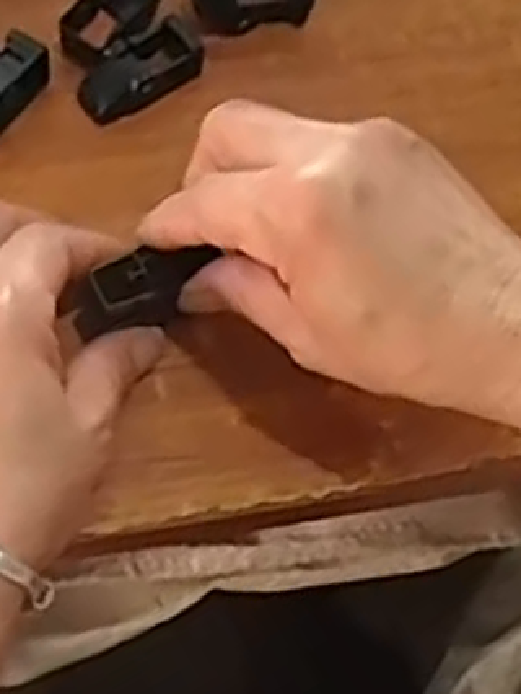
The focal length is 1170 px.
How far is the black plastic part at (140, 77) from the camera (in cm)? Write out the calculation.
Edges: (80, 105), (197, 38)
Actual size ~ 5.3 cm
Size in pixels = sqrt((197 - 80)**2 + (105 - 38)**2) = 135 px
Depth = focal length * actual size / size in pixels = 1170 * 5.3 / 135 = 45.9 cm
